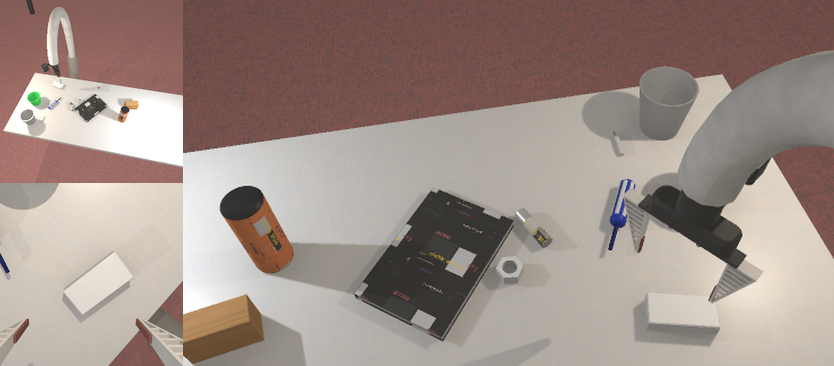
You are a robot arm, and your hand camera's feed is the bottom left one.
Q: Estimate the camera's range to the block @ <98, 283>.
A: 22 cm
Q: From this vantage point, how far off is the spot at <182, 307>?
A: 106 cm
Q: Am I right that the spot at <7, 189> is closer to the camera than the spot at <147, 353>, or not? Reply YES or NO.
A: YES
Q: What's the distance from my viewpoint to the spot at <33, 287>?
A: 24 cm
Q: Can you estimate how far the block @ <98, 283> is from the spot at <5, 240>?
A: 14 cm
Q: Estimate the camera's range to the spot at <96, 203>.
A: 22 cm
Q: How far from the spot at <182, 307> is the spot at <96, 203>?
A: 105 cm
